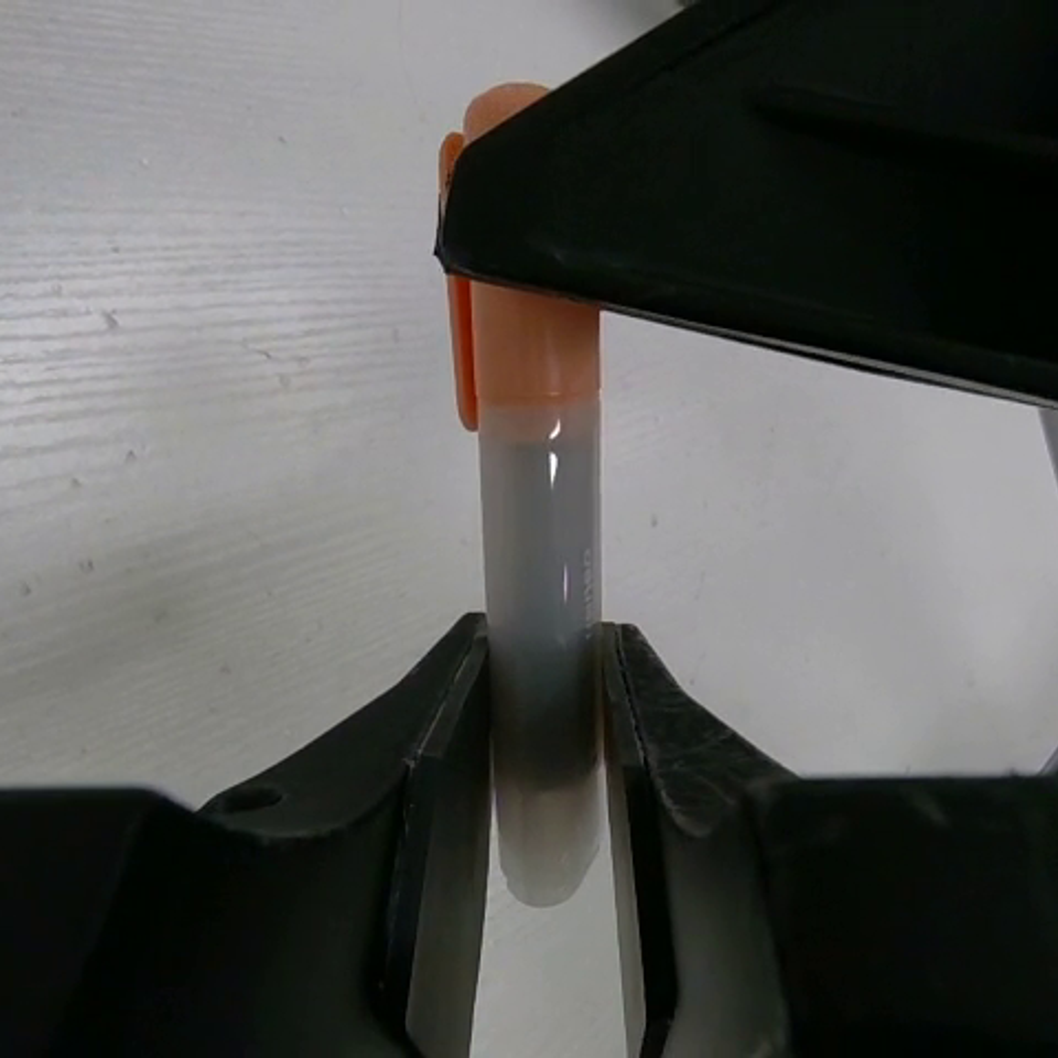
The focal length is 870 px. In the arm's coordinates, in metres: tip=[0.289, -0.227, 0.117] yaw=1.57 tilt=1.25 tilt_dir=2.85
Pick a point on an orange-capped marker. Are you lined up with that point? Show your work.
Orange-capped marker: pixel (536, 574)
Spot straight below the gripper: (292, 680)
Offset right in the picture ≈ -0.022 m (as if seen from straight overhead; perspective puts the point's pixel right of the landing spot)
Offset up in the picture ≈ 0.004 m
Picture right, in the arm's axes = (cos(yaw), sin(yaw)) = (cos(1.57), sin(1.57)) = (0.001, 1.000)
Picture up, in the arm's axes = (-sin(yaw), cos(yaw)) = (-1.000, 0.001)
Move = offset right × picture right + offset up × picture up = -0.022 × (0.001, 1.000) + 0.004 × (-1.000, 0.001) = (-0.004, -0.022) m
Target = tip + move = (0.289, -0.227) + (-0.004, -0.022) = (0.285, -0.249) m
Length of the move = √((-0.004)² + (-0.022)²) = 0.022 m
Lined up (within 0.02 m)? 0.022 ≥ 0.02, so no
